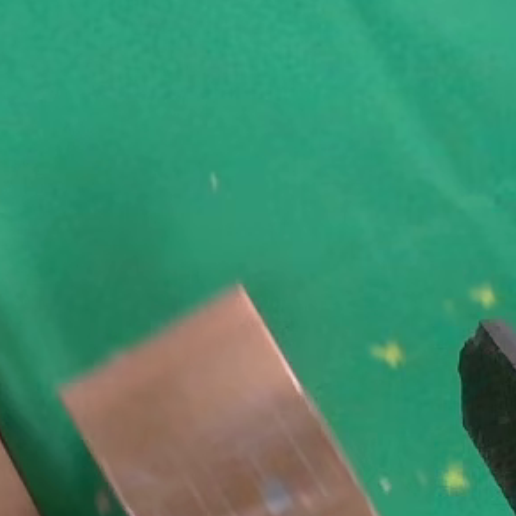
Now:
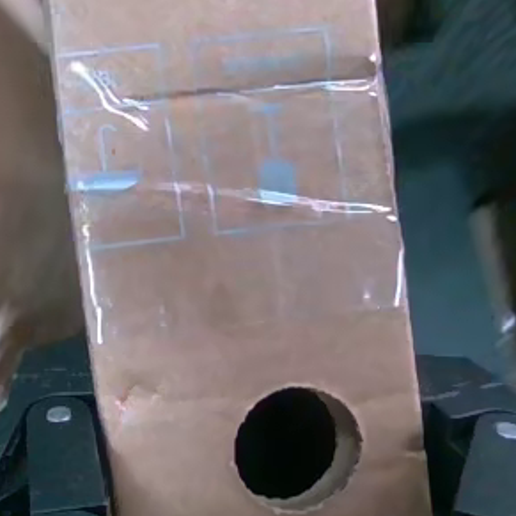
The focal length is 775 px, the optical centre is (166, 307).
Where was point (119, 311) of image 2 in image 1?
moved
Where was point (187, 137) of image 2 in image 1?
moved
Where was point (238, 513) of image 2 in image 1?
out of view
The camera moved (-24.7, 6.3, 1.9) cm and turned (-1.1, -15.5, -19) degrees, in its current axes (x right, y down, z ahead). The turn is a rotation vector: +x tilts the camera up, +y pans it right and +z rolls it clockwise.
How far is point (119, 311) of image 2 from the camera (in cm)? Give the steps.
Match in image 1: it moved, so can't triangulate
Depth by eye ≈ 12.6 cm
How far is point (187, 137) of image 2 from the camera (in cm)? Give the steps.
Match in image 1: it moved, so can't triangulate
Depth by eye ≈ 12.5 cm
